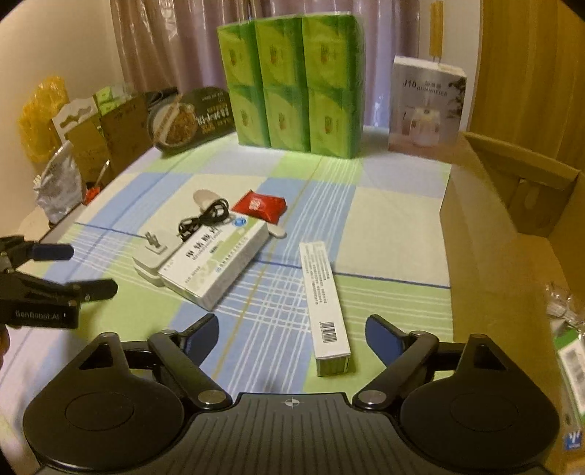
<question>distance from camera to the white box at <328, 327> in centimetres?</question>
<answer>roughly 20.3 cm</answer>
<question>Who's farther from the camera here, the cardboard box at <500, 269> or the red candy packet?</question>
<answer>the red candy packet</answer>
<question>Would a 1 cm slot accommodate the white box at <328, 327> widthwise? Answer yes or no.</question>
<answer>no</answer>
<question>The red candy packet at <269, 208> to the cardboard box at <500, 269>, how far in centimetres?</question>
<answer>roughly 27.3 cm</answer>
